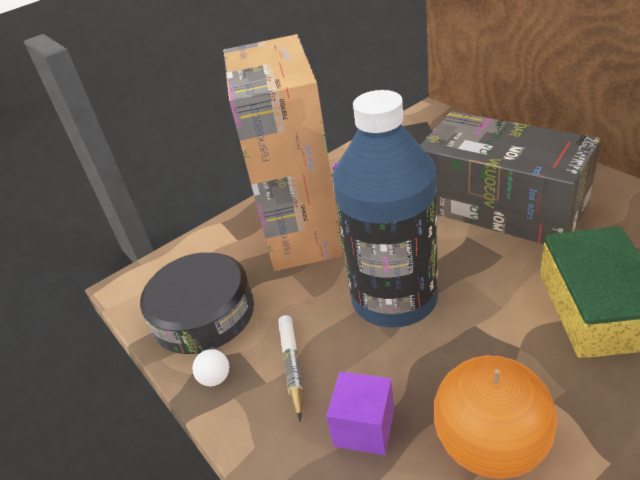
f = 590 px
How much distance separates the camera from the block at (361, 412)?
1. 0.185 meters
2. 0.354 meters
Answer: 2. 0.354 meters
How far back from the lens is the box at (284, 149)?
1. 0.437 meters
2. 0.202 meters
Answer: 1. 0.437 meters
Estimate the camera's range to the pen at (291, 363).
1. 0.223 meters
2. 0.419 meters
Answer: 2. 0.419 meters
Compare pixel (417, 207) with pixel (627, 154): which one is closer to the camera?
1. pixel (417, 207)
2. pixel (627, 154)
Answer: 1. pixel (417, 207)
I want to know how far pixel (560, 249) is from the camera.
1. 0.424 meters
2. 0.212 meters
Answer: 1. 0.424 meters
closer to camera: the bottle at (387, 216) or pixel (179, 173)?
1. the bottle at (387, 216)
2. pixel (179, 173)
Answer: 1. the bottle at (387, 216)
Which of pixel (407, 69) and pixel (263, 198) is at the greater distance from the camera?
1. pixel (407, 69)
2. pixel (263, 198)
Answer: 1. pixel (407, 69)
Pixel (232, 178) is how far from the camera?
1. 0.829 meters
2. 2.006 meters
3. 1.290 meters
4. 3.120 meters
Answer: 2. 2.006 meters
